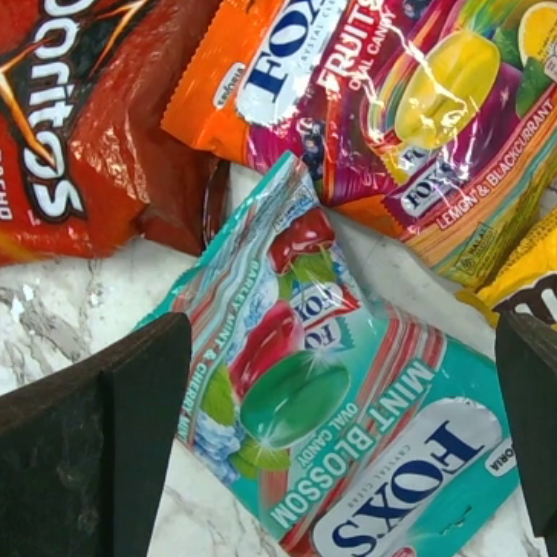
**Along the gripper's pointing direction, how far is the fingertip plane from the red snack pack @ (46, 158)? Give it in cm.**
12.6 centimeters

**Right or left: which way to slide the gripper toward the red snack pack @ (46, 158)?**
left

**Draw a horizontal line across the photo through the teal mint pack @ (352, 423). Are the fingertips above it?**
yes

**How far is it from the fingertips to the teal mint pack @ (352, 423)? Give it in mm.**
98 millimeters

